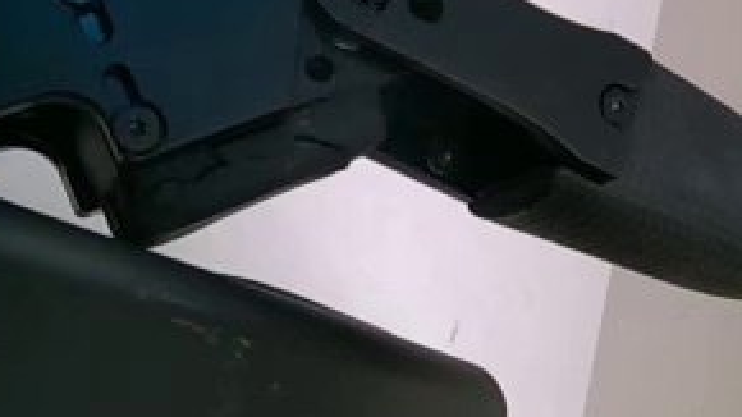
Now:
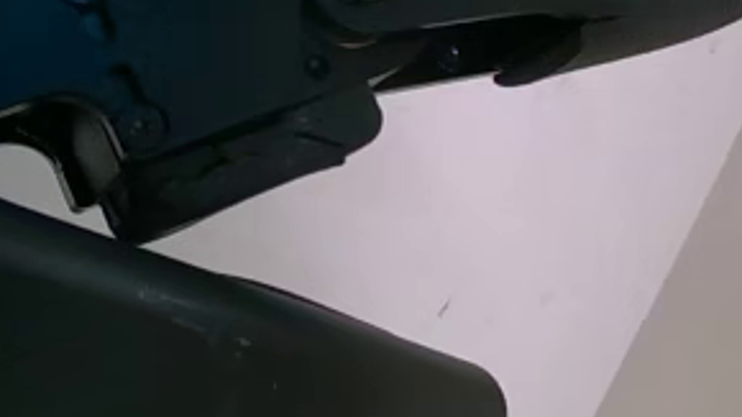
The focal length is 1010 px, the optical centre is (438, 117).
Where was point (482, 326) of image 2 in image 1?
[484, 338]
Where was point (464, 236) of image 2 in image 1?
[455, 256]
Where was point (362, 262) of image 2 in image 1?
[380, 305]
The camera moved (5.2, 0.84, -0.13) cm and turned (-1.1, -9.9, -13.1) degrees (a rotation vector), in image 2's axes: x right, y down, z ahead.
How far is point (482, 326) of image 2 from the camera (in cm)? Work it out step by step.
In image 1: (484, 338)
Lens distortion: small
Without the rotation = (484, 338) rotated by (1.1, 9.9, 13.1) degrees = (609, 347)
Disparity in x = 609 - 482 = 127 px
Pixels from centre = 609 - 438 = 171 px
Depth = (focal length · move right - pixels from centre · move ahead) / disparity = (1010 · 5.2 - 171 · (-0.13)) / 127 = (5252 - (-22.23)) / 127 = 5274.23 / 127 = 41.5 cm
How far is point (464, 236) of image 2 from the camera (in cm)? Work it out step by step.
In image 1: (455, 256)
Lens distortion: small
Without the rotation = (455, 256) rotated by (1.1, 9.9, 13.1) degrees = (600, 259)
Disparity in x = 600 - 464 = 136 px
Pixels from centre = 600 - 438 = 162 px
Depth = (focal length · move right - pixels from centre · move ahead) / disparity = (1010 · 5.2 - 162 · (-0.13)) / 136 = (5252 - (-21.06)) / 136 = 5273.06 / 136 = 38.8 cm
